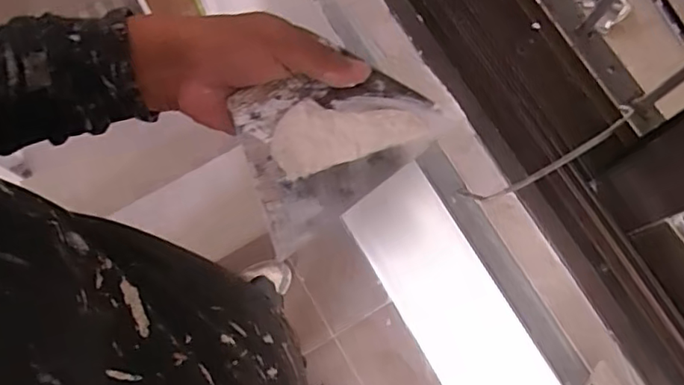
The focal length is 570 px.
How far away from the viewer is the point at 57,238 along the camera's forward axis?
9.34 inches

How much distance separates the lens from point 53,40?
1.103 ft

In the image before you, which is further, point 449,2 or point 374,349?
point 374,349

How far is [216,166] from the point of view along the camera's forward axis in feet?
5.753

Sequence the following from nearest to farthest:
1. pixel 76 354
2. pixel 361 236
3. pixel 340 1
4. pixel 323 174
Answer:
pixel 76 354, pixel 323 174, pixel 340 1, pixel 361 236

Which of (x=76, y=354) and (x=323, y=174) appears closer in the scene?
(x=76, y=354)

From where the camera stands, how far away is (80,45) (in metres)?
0.339

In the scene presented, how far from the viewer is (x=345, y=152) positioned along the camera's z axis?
34.7 cm

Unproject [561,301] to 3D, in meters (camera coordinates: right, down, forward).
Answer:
(0.189, 0.093, 0.490)

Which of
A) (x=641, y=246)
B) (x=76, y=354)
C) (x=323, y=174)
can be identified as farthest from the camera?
(x=641, y=246)

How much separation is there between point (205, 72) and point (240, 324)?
0.507ft

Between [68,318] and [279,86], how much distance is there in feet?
0.640

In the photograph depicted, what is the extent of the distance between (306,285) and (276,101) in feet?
3.690

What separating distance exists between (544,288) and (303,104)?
28.7cm

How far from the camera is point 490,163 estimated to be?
525mm

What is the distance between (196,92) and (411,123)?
13.5 centimetres

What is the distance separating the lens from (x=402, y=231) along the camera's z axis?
1.386 meters

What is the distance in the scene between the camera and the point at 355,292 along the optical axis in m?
1.452

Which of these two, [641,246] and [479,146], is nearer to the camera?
[641,246]

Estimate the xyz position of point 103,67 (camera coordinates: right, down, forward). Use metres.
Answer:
(-0.144, -0.075, 0.343)

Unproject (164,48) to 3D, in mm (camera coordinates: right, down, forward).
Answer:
(-105, -86, 339)

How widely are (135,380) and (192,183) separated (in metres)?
1.532

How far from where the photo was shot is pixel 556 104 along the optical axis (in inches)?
19.70
